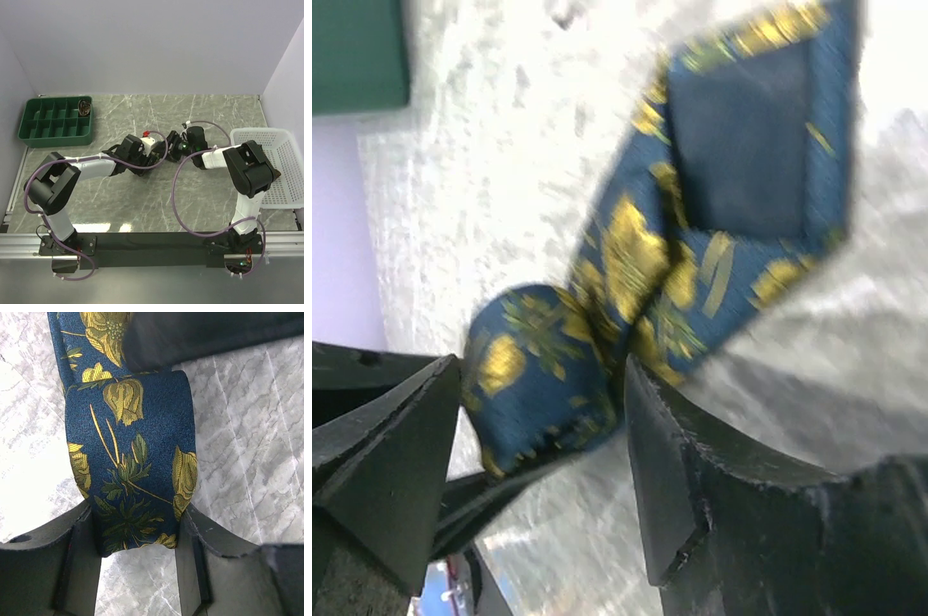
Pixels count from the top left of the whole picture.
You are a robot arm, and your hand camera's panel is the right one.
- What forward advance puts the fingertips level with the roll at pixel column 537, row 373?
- Approximately 0.006 m.
